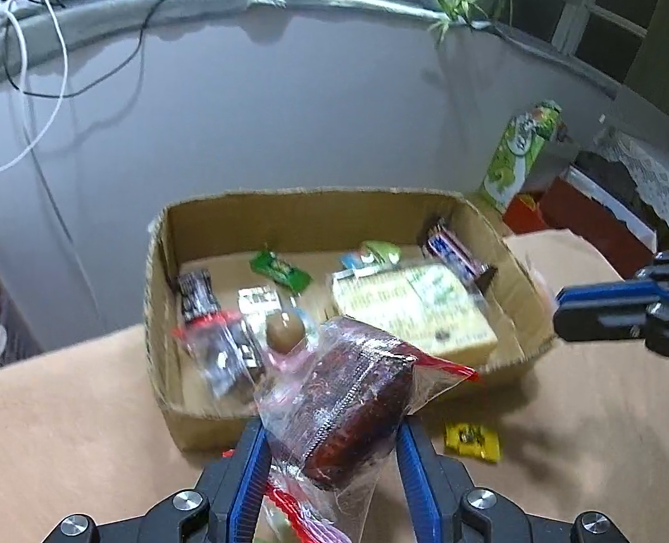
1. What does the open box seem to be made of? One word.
Cardboard
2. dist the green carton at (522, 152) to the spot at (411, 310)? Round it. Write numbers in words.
thirty inches
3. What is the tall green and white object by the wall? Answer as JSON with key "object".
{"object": "drink carton"}
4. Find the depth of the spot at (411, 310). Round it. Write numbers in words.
ten inches
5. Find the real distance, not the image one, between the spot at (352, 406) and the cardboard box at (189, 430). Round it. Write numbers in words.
four inches
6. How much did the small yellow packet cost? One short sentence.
The photo doesn't show its price, so I can't tell.
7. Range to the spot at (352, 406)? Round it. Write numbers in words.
four inches
